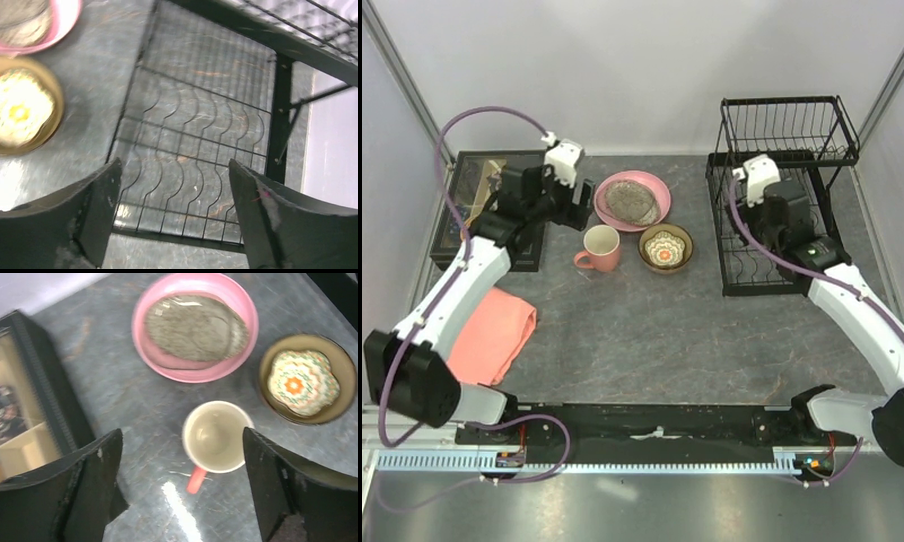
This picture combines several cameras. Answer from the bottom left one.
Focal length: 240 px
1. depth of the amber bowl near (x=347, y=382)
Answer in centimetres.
30.9 centimetres
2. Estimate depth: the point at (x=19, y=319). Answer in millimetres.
352 millimetres
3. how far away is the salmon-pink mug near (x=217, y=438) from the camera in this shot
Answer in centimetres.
31.5 centimetres
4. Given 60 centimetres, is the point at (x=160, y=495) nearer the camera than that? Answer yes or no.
yes
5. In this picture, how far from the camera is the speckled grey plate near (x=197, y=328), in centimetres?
39.6 centimetres
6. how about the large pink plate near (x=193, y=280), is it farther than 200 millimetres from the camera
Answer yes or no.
yes
